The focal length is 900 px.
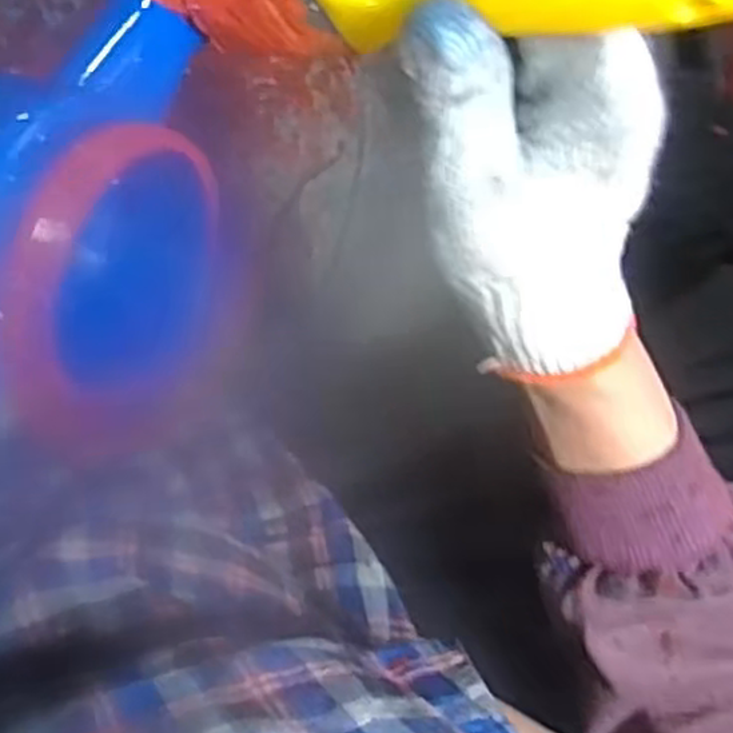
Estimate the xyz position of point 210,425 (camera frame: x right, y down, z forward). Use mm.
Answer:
(-84, 29, 478)

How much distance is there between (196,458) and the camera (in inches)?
18.71

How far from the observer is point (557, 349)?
0.976 ft

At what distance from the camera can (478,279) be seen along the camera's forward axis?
278mm

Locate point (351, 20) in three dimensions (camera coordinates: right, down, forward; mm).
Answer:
(-4, -103, 257)

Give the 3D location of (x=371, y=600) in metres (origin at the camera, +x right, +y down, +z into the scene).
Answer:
(-0.001, 0.097, 0.411)

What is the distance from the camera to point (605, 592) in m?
0.334

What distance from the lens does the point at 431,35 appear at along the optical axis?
0.772 feet

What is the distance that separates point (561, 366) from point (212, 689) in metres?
0.144

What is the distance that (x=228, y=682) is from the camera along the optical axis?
0.922ft

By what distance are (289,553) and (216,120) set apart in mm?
380

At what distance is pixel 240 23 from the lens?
274mm

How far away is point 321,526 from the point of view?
43.6 cm

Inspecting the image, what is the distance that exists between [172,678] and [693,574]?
17.3 cm

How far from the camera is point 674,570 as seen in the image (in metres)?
0.331

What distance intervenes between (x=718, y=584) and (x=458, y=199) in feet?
0.512
